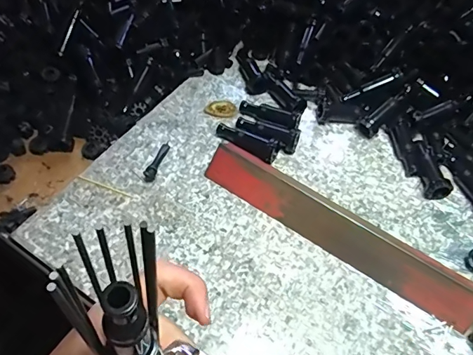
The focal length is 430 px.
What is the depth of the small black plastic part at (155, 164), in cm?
41.2
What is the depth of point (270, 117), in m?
0.445
